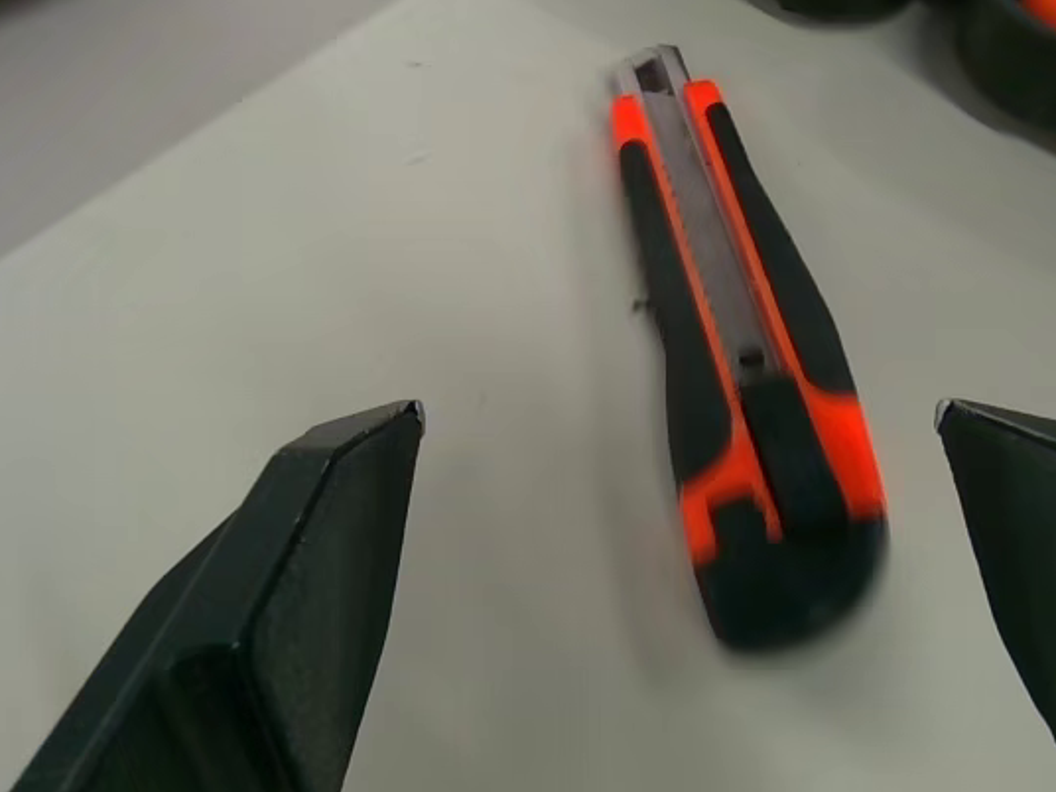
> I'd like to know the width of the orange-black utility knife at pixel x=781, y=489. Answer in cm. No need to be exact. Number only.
3
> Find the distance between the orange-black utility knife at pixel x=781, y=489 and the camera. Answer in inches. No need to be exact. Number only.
5
